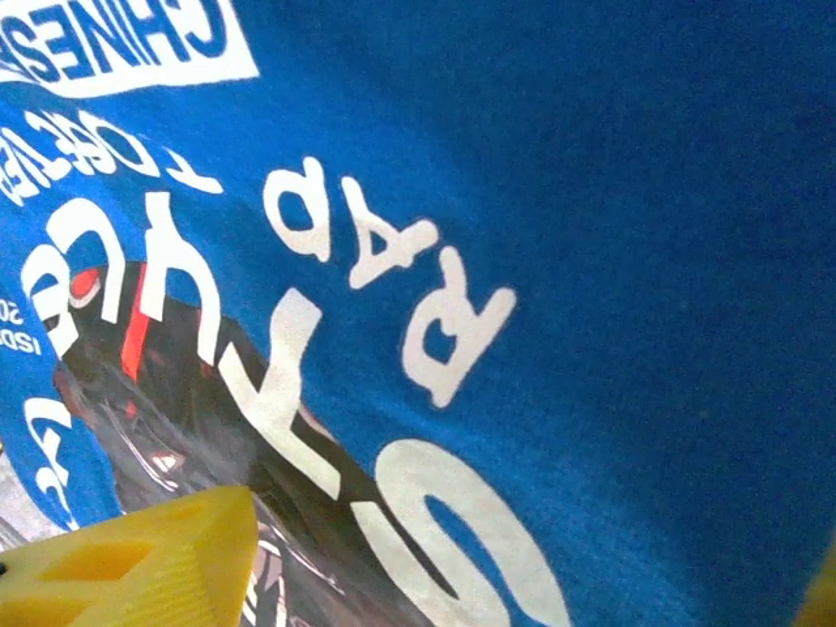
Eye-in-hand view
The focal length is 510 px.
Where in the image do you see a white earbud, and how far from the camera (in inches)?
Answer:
no white earbud in this image
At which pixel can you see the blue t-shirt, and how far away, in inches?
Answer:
(627, 195), 2.5 in
